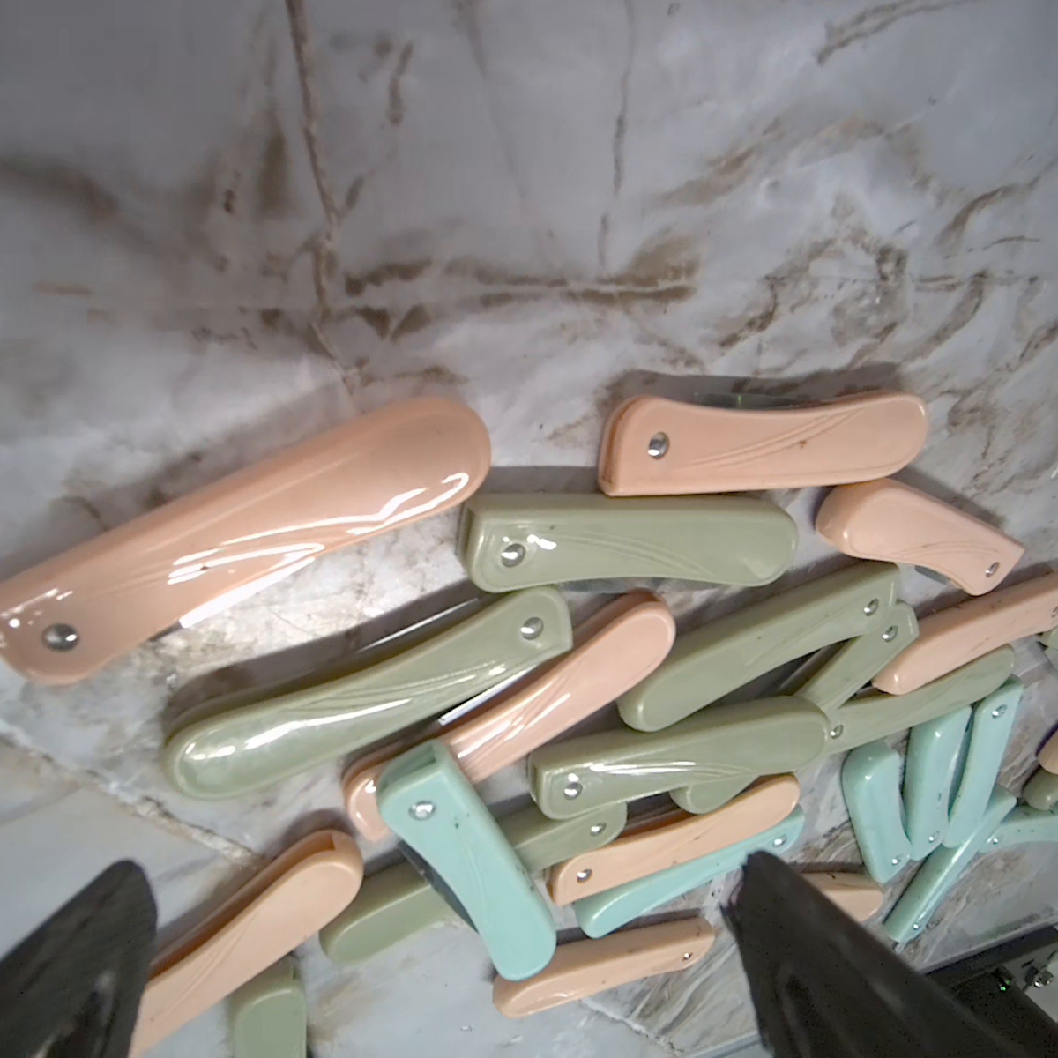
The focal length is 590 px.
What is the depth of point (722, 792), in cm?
19.7
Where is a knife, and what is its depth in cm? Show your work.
Pixel: (392, 468)
Opposite edges: (211, 485), (260, 590)
Apparent size = sqrt((260 - 211)**2 + (590 - 485)**2) = 116 px
Real size ~ 2.1 cm
Depth = focal length * real size / apparent size = 590 * 2.1 / 116 = 10.7 cm
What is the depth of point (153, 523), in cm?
10.8
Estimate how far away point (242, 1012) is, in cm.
16.7
